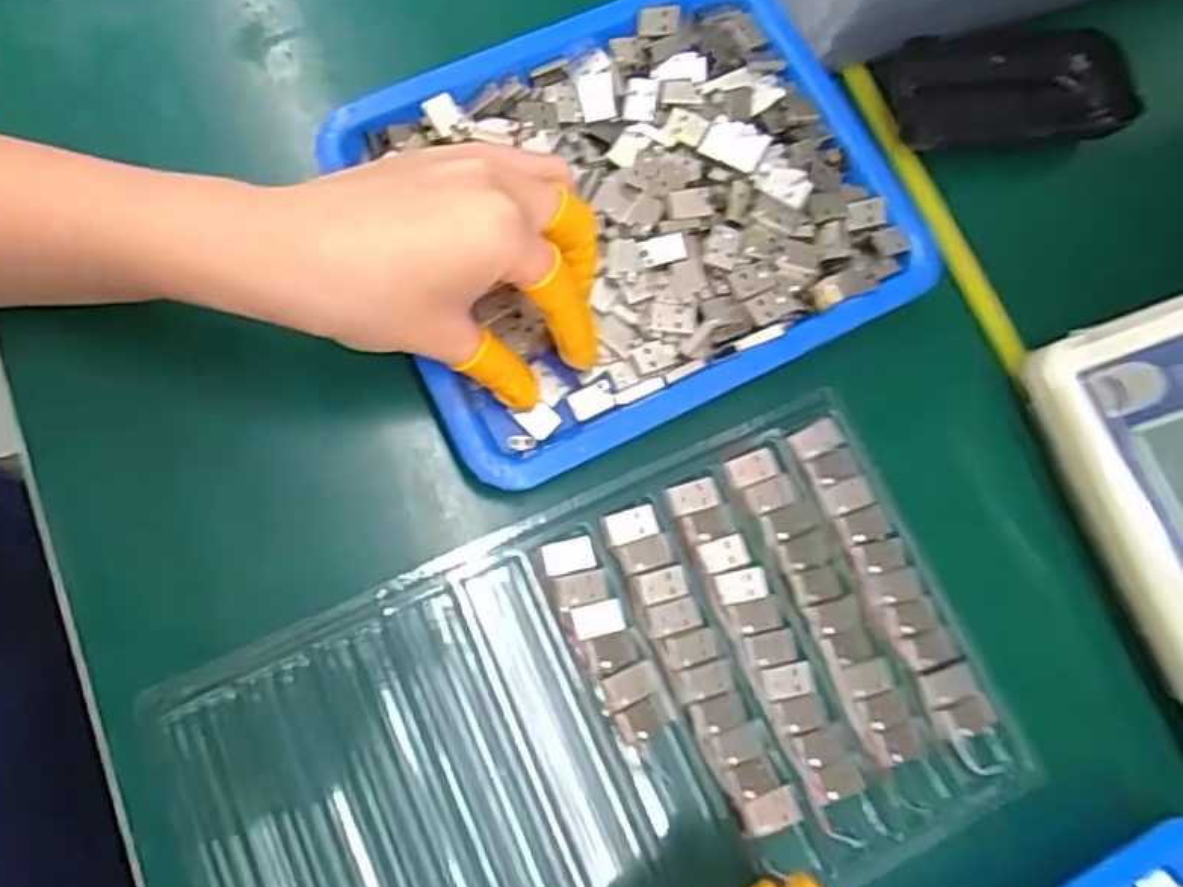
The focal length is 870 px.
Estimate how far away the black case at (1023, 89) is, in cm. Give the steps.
Opposite edges: (886, 102), (1131, 73)
True span ≈ 11.4 cm
Span in the image = √((1131 - 886)² + (102 - 73)²) = 247 px
Distance = focal length × true span / span in the image = 870 × 11.4 / 247 = 40.2 cm
